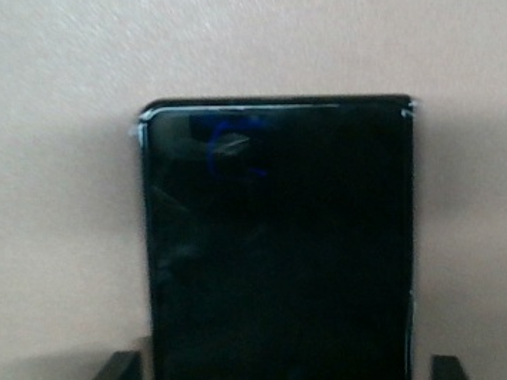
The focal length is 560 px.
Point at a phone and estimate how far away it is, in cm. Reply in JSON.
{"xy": [280, 199], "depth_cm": 11.9}
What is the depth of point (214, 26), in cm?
14.7
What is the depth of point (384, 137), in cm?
11.8
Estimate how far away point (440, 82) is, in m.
0.156
